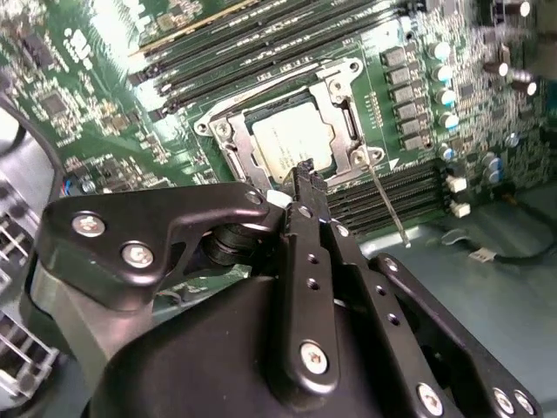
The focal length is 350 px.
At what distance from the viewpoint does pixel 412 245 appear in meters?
0.24

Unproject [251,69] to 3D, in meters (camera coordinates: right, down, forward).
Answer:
(-0.014, -0.075, 0.188)

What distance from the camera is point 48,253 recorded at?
67mm

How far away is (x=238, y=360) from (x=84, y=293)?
0.03 m

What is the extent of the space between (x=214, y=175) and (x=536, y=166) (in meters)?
0.21

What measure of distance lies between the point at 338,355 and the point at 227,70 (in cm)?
16.4

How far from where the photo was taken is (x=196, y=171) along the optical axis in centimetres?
22.1

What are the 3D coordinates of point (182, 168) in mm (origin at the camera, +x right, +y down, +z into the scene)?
(-60, -24, 220)

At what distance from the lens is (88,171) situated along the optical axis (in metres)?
0.22

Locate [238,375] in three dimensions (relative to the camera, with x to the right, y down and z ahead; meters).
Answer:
(-0.007, 0.031, 0.062)

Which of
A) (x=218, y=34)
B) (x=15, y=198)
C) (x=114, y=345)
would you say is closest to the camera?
(x=114, y=345)

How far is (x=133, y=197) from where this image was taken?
0.285ft

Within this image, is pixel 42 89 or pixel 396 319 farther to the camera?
pixel 42 89

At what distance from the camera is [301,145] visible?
20.5 centimetres

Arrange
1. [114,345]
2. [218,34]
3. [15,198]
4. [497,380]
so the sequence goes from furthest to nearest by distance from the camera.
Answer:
[15,198], [218,34], [497,380], [114,345]

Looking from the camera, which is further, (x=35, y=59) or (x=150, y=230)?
(x=35, y=59)

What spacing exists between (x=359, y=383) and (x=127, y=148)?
0.633 feet

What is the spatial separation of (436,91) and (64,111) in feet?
0.71

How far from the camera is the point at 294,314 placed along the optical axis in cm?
7.2

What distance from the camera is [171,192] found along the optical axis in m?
0.10

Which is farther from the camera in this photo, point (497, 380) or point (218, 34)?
point (218, 34)

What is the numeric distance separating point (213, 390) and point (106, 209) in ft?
0.15

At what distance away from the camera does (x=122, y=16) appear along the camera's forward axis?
177mm
